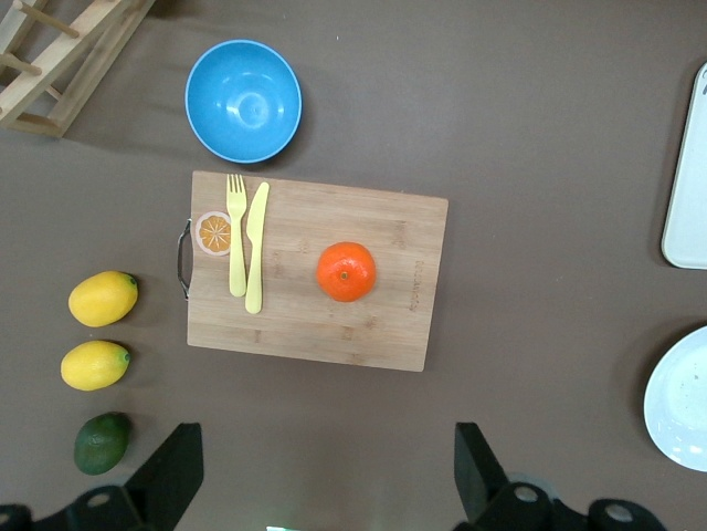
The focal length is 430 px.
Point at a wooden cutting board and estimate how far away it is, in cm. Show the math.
Position in the image: (381, 329)
Edges: (193, 257), (436, 285)
Span in the image = sqrt((436 - 193)**2 + (285 - 257)**2) = 245 px
Physical span ~ 32.4 cm
Distance = focal length * physical span / span in the image = 430 * 32.4 / 245 = 56.9 cm
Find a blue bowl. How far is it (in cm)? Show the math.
Position in the image: (244, 94)
Edges: (243, 40), (243, 162)
Span in the image = 162 - 40 = 122 px
Physical span ~ 13.7 cm
Distance = focal length * physical span / span in the image = 430 * 13.7 / 122 = 48.3 cm
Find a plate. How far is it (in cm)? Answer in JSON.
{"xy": [676, 392], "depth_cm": 59.9}
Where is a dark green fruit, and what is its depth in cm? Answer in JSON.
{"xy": [104, 436], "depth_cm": 57.3}
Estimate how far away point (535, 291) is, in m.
0.581
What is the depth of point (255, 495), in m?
0.647
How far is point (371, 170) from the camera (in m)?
0.556
